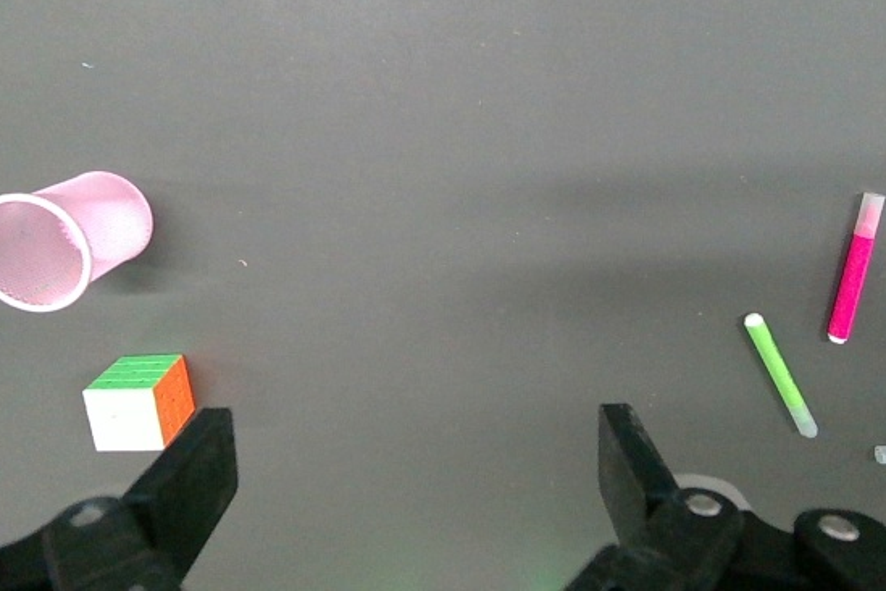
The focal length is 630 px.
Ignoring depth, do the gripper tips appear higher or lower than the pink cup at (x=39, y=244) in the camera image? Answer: lower
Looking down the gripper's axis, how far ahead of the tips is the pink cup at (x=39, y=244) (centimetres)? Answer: 31.5
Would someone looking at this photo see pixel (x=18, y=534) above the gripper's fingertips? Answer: no
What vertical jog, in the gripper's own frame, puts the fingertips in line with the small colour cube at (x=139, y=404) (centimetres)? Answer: down: 12.9
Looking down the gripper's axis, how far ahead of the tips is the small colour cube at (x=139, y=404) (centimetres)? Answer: 34.1
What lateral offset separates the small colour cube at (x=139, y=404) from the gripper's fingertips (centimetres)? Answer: left: 25.5
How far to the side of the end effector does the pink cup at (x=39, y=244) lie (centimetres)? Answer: left: 31.3
